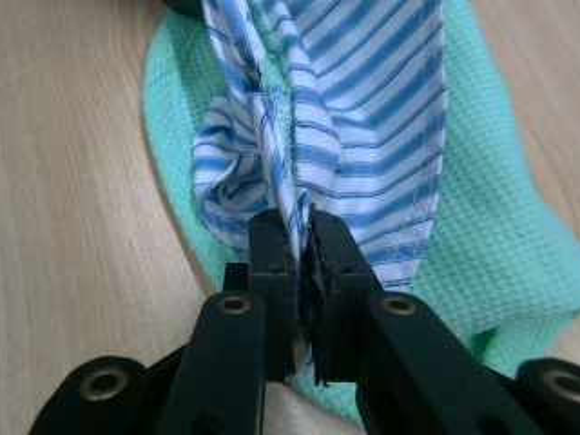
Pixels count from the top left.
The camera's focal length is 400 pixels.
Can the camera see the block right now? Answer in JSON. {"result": false}
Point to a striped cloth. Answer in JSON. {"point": [367, 89]}
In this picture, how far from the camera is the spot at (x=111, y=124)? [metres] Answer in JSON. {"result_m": 0.12}
